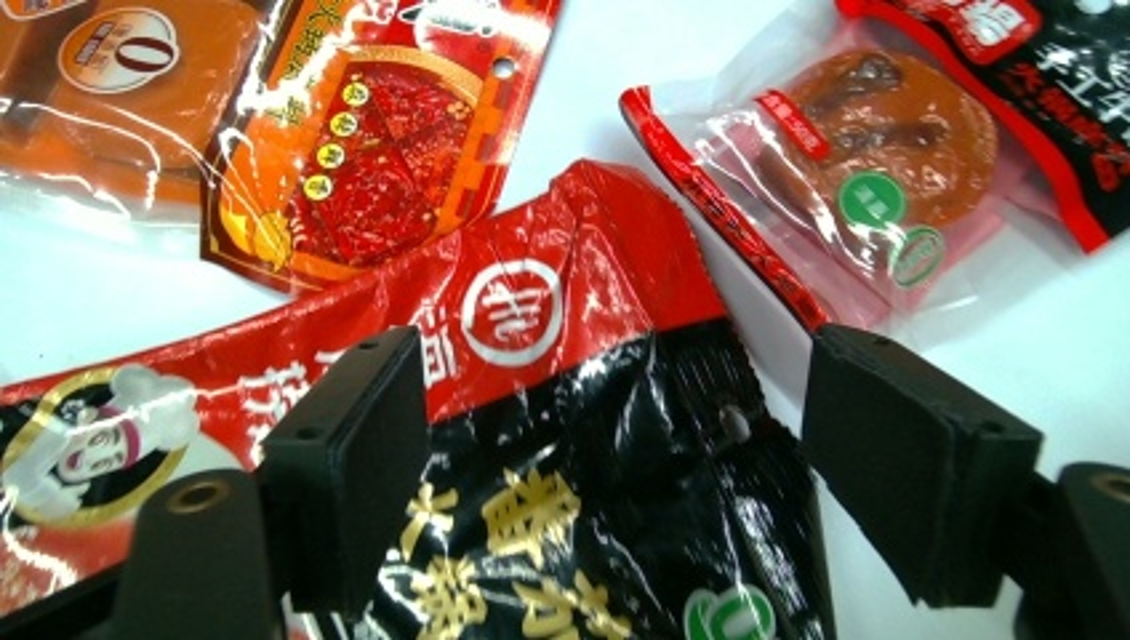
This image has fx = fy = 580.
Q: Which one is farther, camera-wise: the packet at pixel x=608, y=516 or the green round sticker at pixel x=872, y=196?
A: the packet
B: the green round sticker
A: B
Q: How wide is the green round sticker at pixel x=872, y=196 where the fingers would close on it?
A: 0.017m
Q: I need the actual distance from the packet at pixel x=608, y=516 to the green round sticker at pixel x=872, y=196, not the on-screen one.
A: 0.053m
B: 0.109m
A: B
